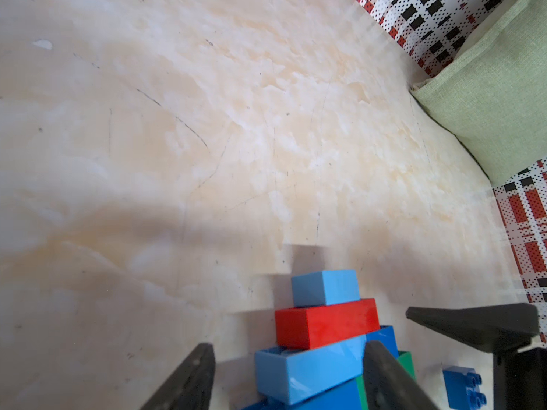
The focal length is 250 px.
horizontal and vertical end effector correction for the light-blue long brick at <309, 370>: right: 1.1 cm, down: 3.6 cm
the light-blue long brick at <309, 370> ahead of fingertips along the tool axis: 1.7 cm
